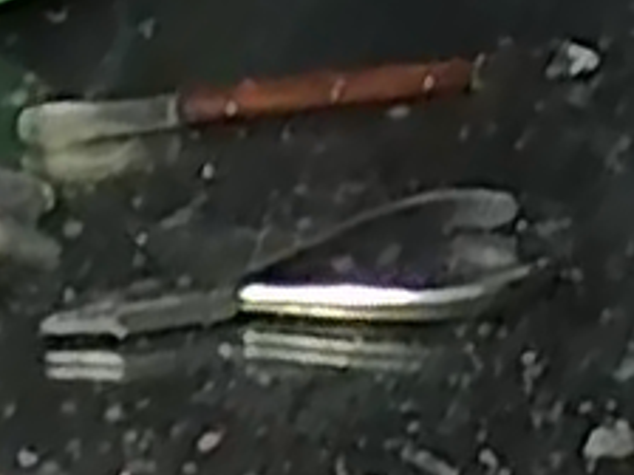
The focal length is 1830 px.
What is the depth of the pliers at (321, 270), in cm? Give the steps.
Edge pixels: (39, 335), (503, 193)
Actual size parallel to the image plane ≈ 12.2 cm
Size in the image = √((503 - 39)² + (335 - 193)²) = 485 px
Depth = focal length · actual size / size in the image = 1830 · 12.2 / 485 = 46.0 cm
